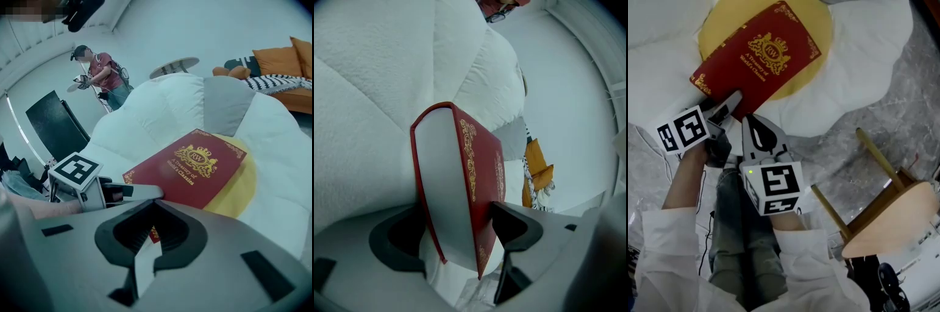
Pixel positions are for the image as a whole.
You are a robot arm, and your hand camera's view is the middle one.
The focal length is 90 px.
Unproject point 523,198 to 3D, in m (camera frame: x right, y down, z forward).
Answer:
(0.724, 0.561, 1.086)

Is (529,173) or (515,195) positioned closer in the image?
(515,195)

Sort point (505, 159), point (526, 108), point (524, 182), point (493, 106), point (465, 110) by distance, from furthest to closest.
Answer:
point (526, 108)
point (524, 182)
point (505, 159)
point (493, 106)
point (465, 110)

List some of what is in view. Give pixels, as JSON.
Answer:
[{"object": "book", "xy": [448, 183]}]

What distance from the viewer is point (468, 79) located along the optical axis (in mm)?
228

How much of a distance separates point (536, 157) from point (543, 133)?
0.43 metres

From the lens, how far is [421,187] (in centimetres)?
7.0

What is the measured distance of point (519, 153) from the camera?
522 millimetres

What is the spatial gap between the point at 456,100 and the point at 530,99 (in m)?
1.61

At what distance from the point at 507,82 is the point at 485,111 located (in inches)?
6.20

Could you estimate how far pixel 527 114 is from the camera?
1.35 meters

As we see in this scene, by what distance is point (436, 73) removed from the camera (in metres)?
0.13

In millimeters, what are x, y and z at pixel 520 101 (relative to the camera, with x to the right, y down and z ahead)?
(266, -278, 412)

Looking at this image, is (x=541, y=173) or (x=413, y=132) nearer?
(x=413, y=132)

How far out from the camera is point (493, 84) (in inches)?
11.21

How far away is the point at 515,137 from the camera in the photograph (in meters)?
0.48

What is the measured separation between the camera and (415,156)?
7.2 cm

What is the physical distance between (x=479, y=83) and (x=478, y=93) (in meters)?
0.04
